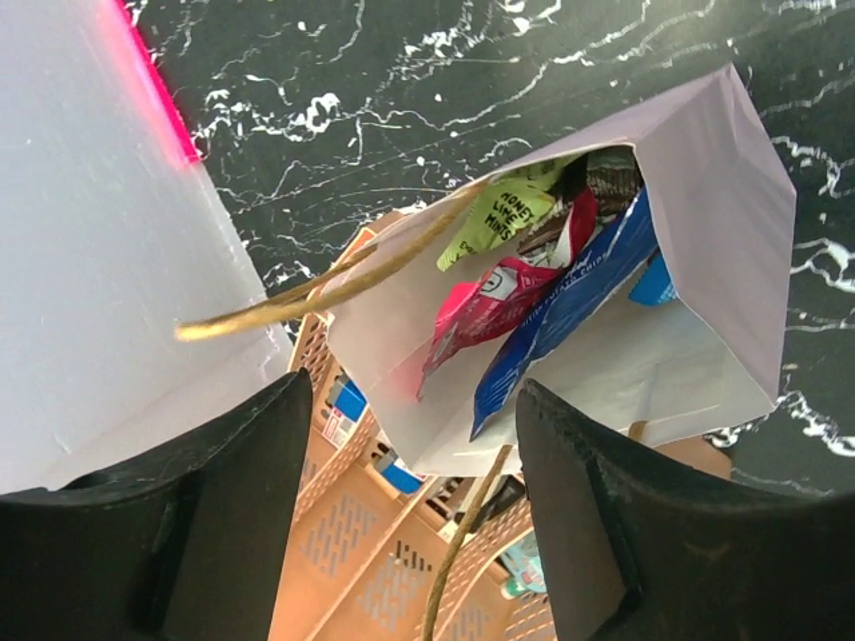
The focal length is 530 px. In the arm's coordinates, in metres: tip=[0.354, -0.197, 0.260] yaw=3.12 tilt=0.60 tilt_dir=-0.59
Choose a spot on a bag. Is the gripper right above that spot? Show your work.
Bag: at (687, 366)
Where the gripper would land: (511, 283)
Gap right in the picture ~ 0.067 m
Gap up in the picture ~ -0.015 m
Picture right, in the arm's axes = (cos(yaw), sin(yaw)) = (cos(3.12), sin(3.12)) = (-1.000, 0.022)
Picture up, in the arm's axes = (-sin(yaw), cos(yaw)) = (-0.022, -1.000)
Move = gap right * picture right + gap up * picture up = 0.067 * (-1.000, 0.022) + (-0.015) * (-0.022, -1.000) = (-0.067, 0.016) m
Target = tip + move = (0.354, -0.197) + (-0.067, 0.016) = (0.287, -0.181) m
Length of the move = sqrt((-0.067)**2 + 0.016**2) = 0.069 m
Lined up (within 0.02 m)? 0.069 >= 0.02, so no
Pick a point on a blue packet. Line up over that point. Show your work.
Blue packet: at (624, 243)
Where the gripper would land: (511, 283)
Gap right in the picture ~ 0.037 m
Gap up in the picture ~ 0.026 m
Picture right, in the arm's axes = (cos(yaw), sin(yaw)) = (cos(3.12), sin(3.12)) = (-1.000, 0.022)
Picture up, in the arm's axes = (-sin(yaw), cos(yaw)) = (-0.022, -1.000)
Move = gap right * picture right + gap up * picture up = 0.037 * (-1.000, 0.022) + 0.026 * (-0.022, -1.000) = (-0.038, -0.025) m
Target = tip + move = (0.354, -0.197) + (-0.038, -0.025) = (0.316, -0.222) m
Length of the move = sqrt((-0.038)**2 + (-0.025)**2) = 0.045 m
Already lined up (within 0.02 m)? 0.045 >= 0.02, so no
